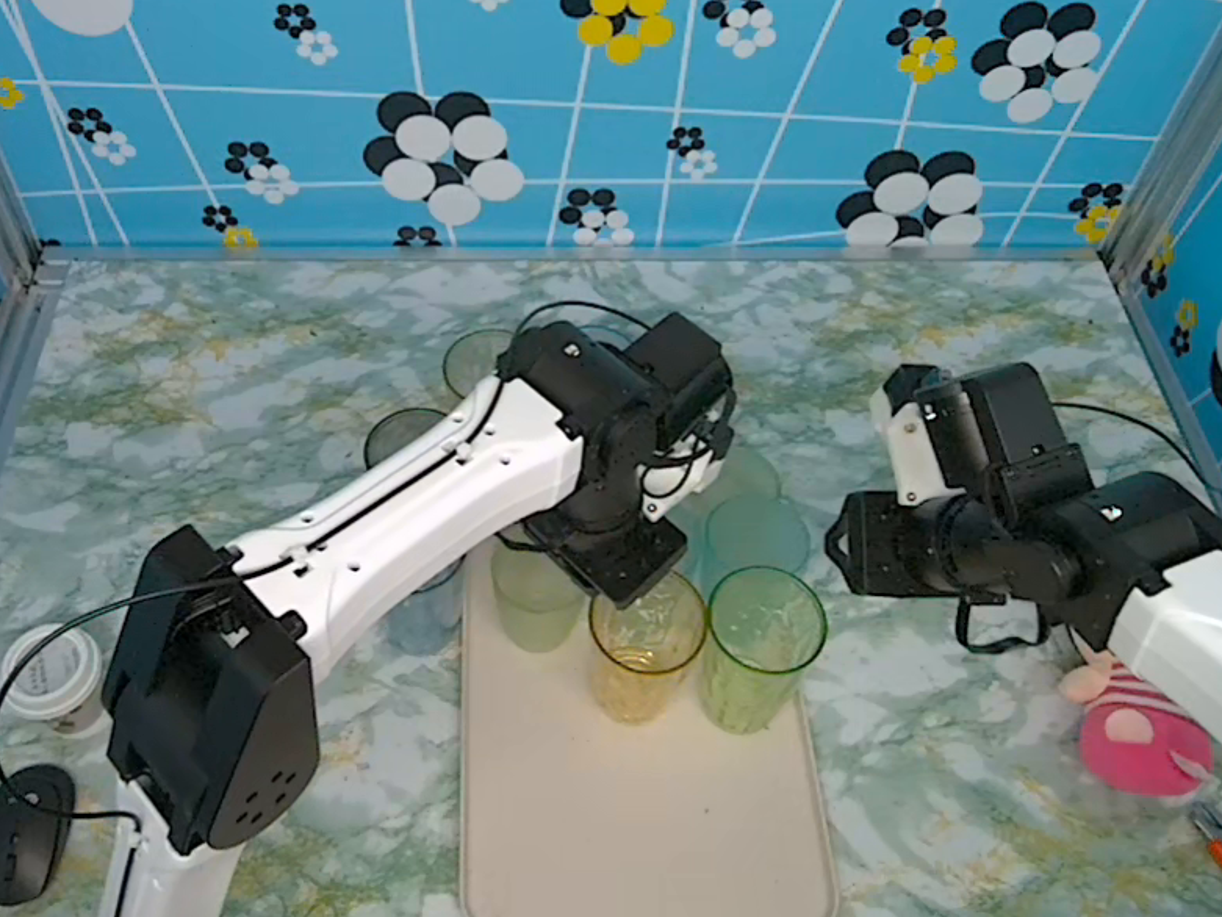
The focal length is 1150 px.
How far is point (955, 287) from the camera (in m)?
1.203
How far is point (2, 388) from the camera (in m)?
1.148
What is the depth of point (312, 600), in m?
0.498
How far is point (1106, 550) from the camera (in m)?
0.541
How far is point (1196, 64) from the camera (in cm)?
108.3
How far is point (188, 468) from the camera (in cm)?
106.9
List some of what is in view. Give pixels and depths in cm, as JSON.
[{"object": "tall green-teal glass", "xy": [764, 529], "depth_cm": 88.3}, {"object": "green glass left column", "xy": [756, 614], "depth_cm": 84.5}, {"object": "pink plush doll", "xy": [1135, 737], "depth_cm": 83.0}, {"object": "pale pink rectangular tray", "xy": [592, 825], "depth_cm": 84.4}]
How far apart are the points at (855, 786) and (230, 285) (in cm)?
76.2
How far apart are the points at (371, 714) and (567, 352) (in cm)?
43.8
